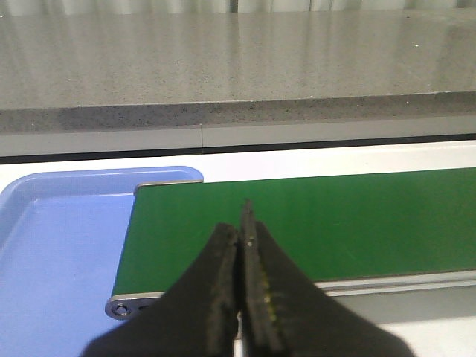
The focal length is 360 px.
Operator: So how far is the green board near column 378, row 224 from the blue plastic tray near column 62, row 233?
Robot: 371mm
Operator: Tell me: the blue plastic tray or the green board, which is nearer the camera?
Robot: the green board
